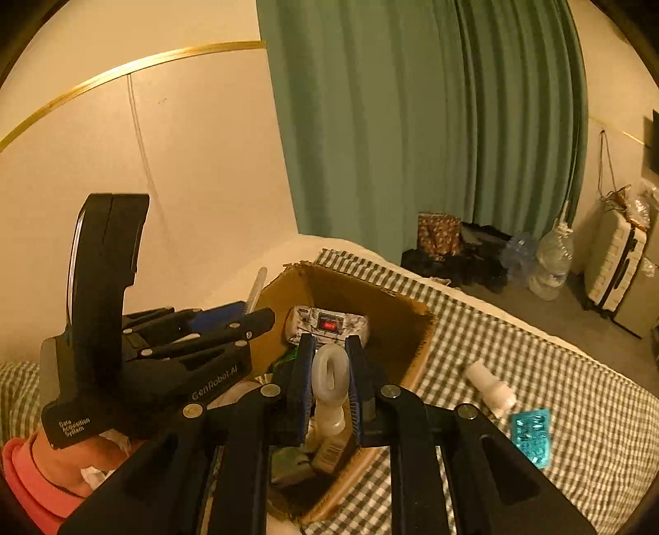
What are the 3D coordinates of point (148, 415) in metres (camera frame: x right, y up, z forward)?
(-0.075, -0.058, 0.072)

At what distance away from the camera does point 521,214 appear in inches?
54.27

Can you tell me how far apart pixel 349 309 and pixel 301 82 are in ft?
2.049

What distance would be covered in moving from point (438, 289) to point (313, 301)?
0.235 metres

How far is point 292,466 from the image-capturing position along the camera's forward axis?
0.705ft

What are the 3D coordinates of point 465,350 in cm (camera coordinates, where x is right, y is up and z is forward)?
(21.0, -11.8, 34.4)

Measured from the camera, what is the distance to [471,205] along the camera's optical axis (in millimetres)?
1604

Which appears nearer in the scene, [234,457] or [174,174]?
[234,457]

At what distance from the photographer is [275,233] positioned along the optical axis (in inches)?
24.43

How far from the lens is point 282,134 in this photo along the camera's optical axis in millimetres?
632

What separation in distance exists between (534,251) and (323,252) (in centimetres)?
126.4

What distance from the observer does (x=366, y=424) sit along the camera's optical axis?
2.69 inches

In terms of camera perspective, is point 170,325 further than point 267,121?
No

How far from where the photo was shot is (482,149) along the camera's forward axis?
1.351 metres

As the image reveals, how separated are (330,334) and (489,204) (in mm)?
1773

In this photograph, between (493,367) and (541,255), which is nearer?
(493,367)

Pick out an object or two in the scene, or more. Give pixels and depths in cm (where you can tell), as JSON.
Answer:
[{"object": "small white bottle", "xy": [329, 386]}, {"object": "teal blister pack", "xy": [531, 434]}, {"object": "printed tissue pack", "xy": [327, 325], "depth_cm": 33.2}, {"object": "white tube", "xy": [490, 386], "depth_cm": 26.3}, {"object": "checked bedcover", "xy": [557, 370]}]

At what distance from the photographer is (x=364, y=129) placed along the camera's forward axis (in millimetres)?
745
